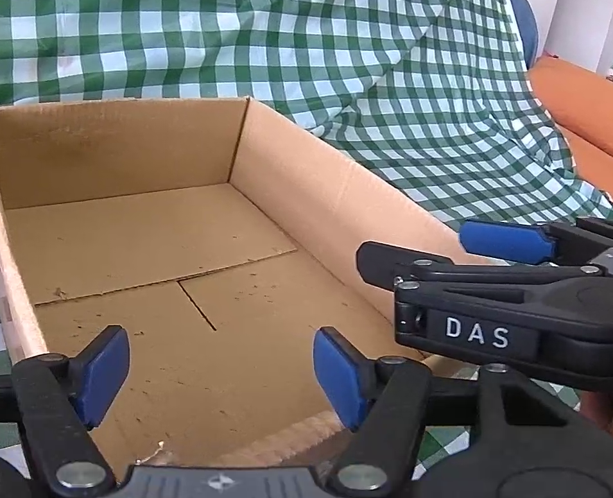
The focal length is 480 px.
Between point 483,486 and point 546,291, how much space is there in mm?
91

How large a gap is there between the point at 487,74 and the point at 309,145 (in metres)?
0.913

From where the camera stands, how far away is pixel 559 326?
11.7 centimetres

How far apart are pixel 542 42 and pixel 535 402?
2.132 metres

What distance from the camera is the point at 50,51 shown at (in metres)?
0.507

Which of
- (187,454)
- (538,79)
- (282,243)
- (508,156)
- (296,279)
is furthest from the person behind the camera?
(538,79)

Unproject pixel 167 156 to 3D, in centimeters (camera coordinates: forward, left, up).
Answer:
(45.9, 13.9, 9.3)

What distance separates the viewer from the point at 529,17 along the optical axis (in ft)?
4.282

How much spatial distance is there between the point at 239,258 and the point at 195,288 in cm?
6.0

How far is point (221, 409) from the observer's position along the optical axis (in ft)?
0.967

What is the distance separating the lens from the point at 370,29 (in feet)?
2.781

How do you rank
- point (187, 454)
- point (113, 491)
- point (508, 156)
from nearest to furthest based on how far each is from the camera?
point (113, 491) < point (187, 454) < point (508, 156)

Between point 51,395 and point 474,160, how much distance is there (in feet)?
3.225

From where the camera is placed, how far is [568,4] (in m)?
2.426

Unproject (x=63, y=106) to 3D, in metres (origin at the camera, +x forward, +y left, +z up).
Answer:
(0.357, 0.204, 0.122)

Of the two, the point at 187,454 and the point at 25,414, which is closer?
the point at 25,414

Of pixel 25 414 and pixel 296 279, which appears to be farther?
pixel 296 279

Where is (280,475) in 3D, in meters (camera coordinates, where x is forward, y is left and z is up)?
(0.063, 0.003, -0.032)

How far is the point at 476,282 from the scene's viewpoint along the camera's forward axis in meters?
0.154

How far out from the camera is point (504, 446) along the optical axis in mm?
69

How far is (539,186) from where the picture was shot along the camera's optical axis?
0.934 meters

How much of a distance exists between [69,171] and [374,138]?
591 mm

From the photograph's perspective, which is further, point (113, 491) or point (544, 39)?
point (544, 39)
